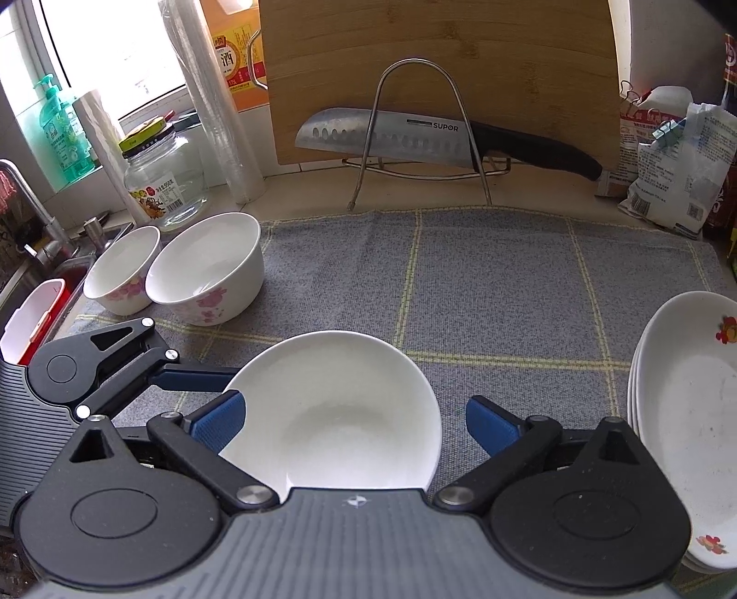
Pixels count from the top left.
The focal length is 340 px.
range the grey checked cloth at (484, 295) to the surface at (190, 533) ... 9.3 inches
the surface at (96, 291) distance from lens ... 11.6 inches
camera range to the grey checked cloth at (484, 295) ... 9.5 inches
depth to the surface at (230, 315) ... 10.2 inches
the surface at (533, 465) depth (from camera) ... 2.6 inches
